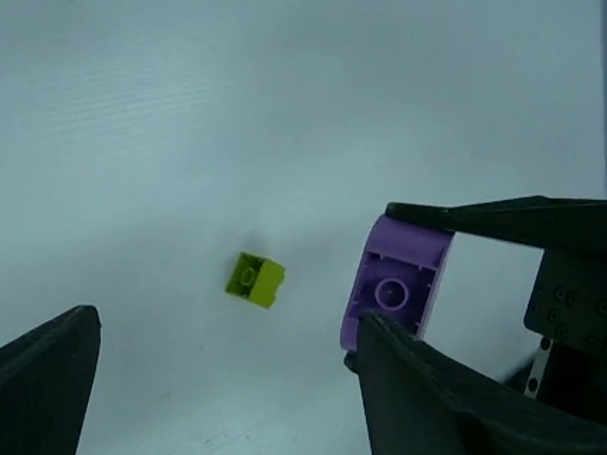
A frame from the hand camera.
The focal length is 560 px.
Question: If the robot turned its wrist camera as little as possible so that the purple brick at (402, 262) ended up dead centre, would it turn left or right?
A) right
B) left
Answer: A

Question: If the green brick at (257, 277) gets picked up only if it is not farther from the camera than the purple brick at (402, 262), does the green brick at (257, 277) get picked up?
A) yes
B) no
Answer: B

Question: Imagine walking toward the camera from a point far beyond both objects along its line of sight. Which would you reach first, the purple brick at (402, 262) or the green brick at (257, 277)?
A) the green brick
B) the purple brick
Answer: A

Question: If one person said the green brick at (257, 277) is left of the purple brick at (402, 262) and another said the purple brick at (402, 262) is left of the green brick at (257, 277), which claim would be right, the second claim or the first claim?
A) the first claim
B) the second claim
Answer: A

